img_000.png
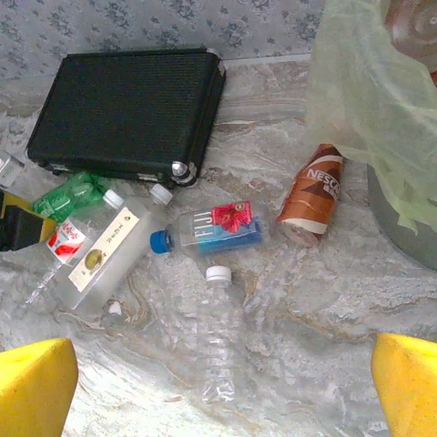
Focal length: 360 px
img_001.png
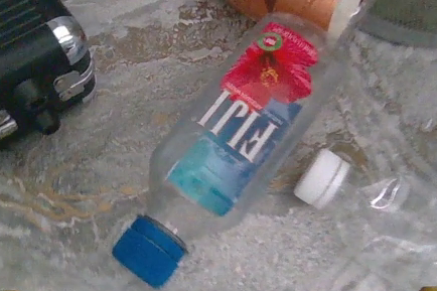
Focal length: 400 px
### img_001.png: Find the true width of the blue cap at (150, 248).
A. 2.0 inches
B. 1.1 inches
B

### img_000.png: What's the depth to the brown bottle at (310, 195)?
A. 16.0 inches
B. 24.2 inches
A

